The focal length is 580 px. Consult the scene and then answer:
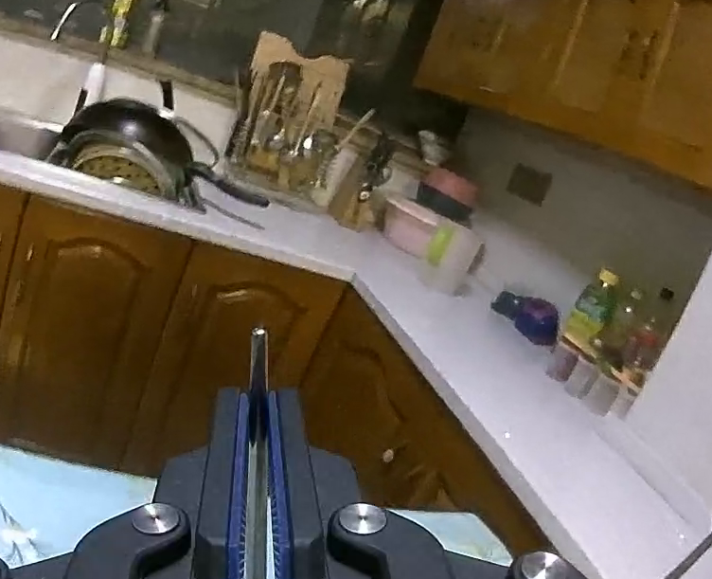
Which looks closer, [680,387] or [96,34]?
[680,387]

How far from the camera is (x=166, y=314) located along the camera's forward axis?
1.032 meters

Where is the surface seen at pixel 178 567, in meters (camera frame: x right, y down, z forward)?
(-0.023, 0.038, 0.072)

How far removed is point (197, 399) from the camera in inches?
43.64

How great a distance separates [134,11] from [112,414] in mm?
1117

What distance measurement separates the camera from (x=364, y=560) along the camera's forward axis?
7.6 centimetres

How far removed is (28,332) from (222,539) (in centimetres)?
106.7

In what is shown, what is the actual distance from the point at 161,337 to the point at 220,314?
0.386 ft

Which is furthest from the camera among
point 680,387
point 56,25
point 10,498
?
point 56,25

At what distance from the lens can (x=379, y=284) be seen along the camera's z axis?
114.4cm

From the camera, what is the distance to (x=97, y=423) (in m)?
1.072

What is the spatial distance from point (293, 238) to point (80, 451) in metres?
0.616

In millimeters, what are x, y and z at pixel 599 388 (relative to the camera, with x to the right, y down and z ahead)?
(456, 183, 1027)

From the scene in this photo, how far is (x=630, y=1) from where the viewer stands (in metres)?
1.045

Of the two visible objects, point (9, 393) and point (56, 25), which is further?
point (56, 25)

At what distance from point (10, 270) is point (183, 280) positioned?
317 millimetres

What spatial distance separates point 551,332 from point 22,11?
1.593 metres

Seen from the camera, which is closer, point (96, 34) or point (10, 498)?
point (10, 498)

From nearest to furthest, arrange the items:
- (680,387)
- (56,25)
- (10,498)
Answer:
1. (10,498)
2. (680,387)
3. (56,25)

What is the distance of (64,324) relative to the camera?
0.986m

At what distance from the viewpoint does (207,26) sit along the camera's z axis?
155.3cm

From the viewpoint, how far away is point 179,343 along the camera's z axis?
106.0cm

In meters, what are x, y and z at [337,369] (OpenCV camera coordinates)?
(-0.034, 0.155, 1.154)
